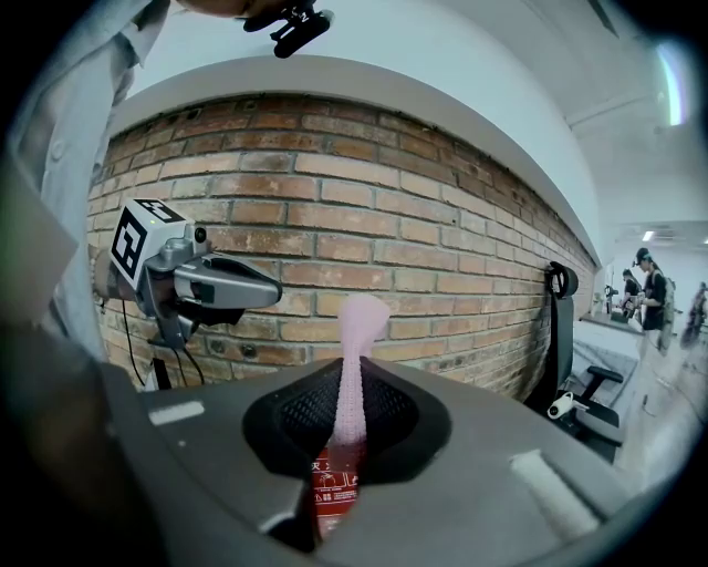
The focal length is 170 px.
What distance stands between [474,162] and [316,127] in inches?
19.15

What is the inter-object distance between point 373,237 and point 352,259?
0.069 metres

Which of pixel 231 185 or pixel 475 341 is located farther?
pixel 475 341

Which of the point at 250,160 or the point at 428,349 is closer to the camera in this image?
the point at 250,160

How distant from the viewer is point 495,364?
494 millimetres

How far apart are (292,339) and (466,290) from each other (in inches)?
18.60

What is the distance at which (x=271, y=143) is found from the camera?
293mm

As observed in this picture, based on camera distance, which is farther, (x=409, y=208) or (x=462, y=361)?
(x=462, y=361)

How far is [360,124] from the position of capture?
0.329 m

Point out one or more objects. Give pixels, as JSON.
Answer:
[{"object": "box", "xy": [333, 484]}, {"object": "cloth", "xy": [356, 333]}]

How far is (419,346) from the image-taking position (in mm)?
405

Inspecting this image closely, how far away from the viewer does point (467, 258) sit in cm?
41.9

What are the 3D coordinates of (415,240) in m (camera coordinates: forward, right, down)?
(0.381, 0.147, -0.089)

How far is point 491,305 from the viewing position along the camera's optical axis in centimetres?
45.6

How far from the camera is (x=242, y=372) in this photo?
31.7 cm

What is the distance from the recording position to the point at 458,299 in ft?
1.381

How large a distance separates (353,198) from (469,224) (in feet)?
1.124

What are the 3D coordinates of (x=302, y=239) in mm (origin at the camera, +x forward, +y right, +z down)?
(328, -105, -78)
